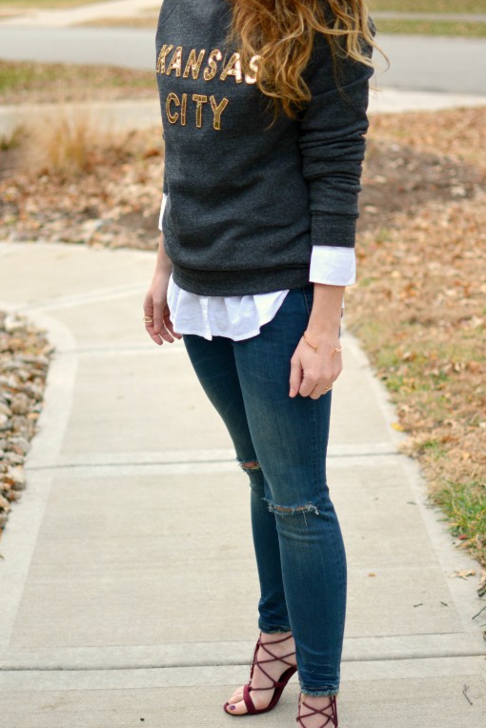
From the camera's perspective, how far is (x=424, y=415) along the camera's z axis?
4.33 m

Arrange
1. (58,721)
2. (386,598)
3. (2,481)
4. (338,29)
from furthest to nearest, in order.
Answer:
(2,481)
(386,598)
(58,721)
(338,29)

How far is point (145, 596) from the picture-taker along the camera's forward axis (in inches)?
126

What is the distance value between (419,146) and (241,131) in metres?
7.86

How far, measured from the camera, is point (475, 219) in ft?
24.2

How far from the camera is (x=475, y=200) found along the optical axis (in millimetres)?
7923

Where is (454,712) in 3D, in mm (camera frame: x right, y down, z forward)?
(527, 870, 2606)

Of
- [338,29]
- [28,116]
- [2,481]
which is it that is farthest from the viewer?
[28,116]

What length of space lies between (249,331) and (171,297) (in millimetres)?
293

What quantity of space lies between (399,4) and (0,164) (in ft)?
68.0

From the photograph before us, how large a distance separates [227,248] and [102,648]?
4.55 feet

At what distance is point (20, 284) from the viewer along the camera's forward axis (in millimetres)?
6576

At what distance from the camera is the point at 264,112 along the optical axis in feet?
6.60

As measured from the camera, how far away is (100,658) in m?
2.90

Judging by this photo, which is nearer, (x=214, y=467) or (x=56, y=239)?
(x=214, y=467)

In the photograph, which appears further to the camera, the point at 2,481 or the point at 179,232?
the point at 2,481

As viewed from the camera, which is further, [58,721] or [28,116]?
[28,116]

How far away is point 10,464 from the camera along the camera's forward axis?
162 inches

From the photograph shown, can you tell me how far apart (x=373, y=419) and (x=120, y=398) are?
117cm

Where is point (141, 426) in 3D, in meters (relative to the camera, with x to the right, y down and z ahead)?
(-0.44, 0.27, 4.46)

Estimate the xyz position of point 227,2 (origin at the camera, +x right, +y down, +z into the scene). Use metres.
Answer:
(-0.03, -0.72, 2.05)

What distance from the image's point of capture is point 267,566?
2.59 metres

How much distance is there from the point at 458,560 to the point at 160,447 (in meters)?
1.43
